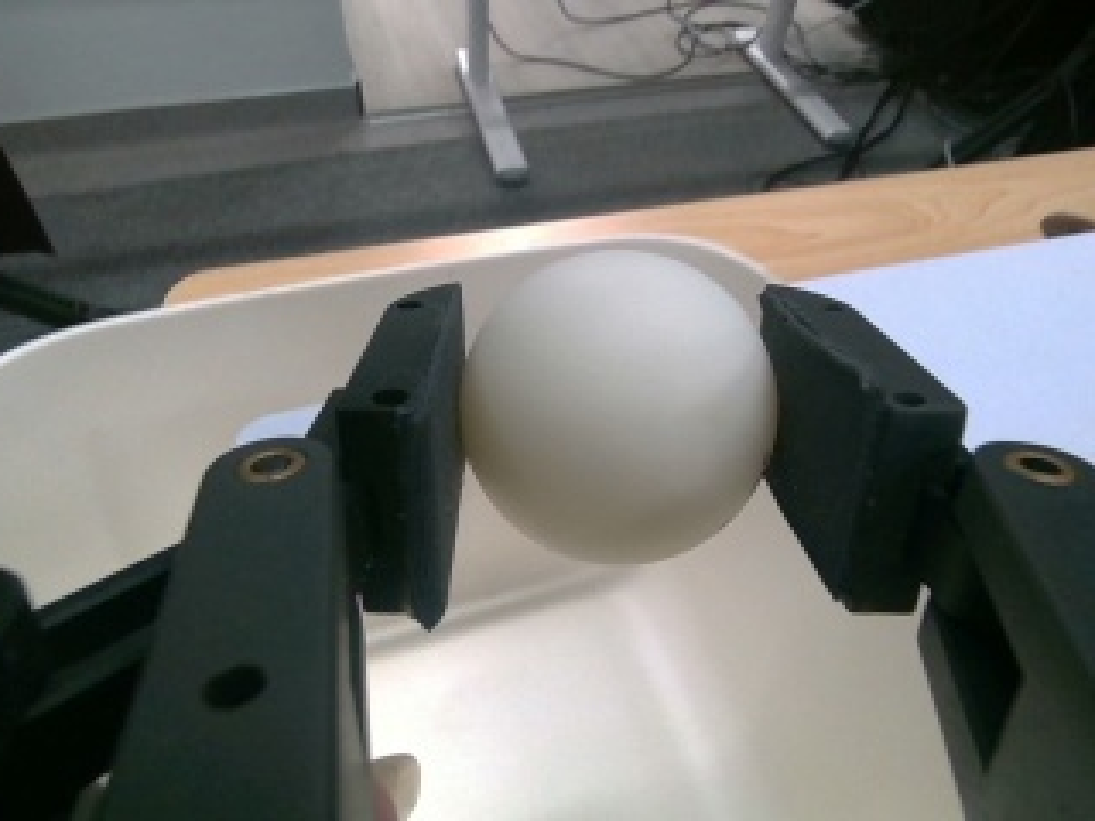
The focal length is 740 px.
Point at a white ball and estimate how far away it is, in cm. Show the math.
Location: (617, 408)
Edges: (463, 407), (775, 407)
Size in the image = 775 - 463 = 312 px
Physical size ~ 4.4 cm
Distance from the camera = focal length * physical size / size in the image = 740 * 4.4 / 312 = 10.4 cm
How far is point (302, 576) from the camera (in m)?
0.062
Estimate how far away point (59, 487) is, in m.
0.164
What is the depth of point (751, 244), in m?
0.450
